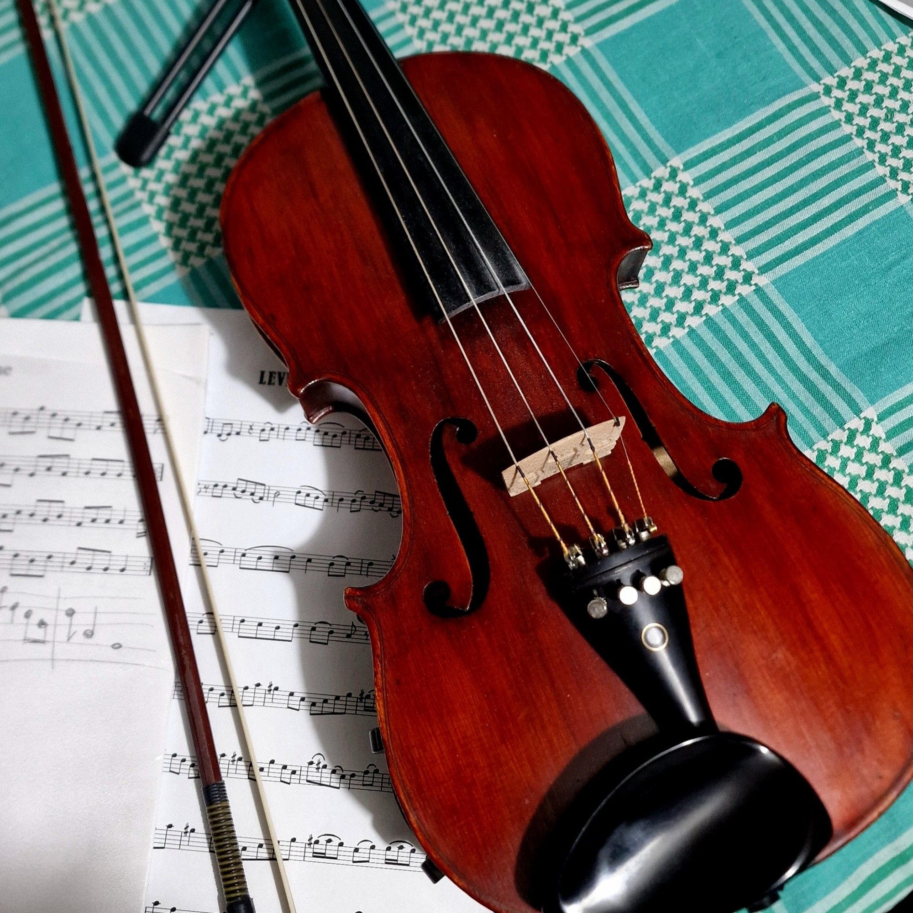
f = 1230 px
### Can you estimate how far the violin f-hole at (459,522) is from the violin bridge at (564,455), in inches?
1.7 inches

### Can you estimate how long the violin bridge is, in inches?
1.8 inches

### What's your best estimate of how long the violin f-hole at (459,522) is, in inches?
2.7 inches

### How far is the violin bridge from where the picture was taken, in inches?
16.6 inches

